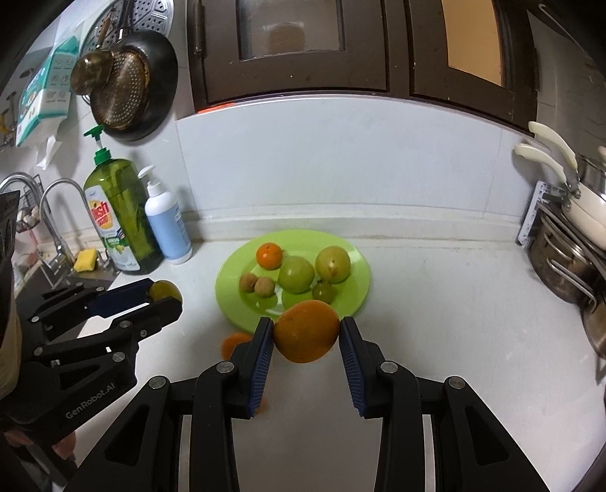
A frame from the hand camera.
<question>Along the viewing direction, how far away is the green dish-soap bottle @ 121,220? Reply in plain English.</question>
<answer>In this image, the depth of the green dish-soap bottle @ 121,220 is roughly 300 millimetres.</answer>
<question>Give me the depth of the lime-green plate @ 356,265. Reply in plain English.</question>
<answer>The range from the camera to the lime-green plate @ 356,265 is 336 millimetres.</answer>
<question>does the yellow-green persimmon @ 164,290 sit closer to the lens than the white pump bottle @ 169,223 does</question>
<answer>Yes</answer>
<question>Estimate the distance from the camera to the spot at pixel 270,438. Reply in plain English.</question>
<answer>Seen from the camera, the spot at pixel 270,438 lies at a depth of 175 millimetres.</answer>
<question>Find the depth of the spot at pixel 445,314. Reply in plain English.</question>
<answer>From the lens, the spot at pixel 445,314 is about 274 millimetres away.</answer>
